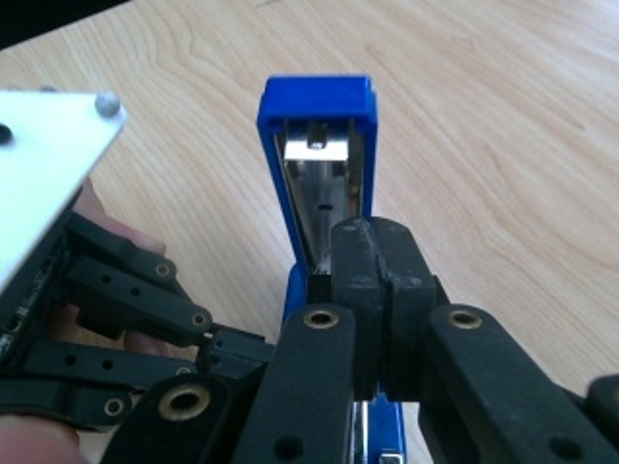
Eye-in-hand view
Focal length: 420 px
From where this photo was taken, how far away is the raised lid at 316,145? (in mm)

95 millimeters

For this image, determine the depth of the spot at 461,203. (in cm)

22.5 centimeters

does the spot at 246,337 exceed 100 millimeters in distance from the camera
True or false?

true

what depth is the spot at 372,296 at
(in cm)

7.6 centimeters

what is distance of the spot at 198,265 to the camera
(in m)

0.222 meters

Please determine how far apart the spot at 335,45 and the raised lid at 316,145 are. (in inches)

9.3 inches

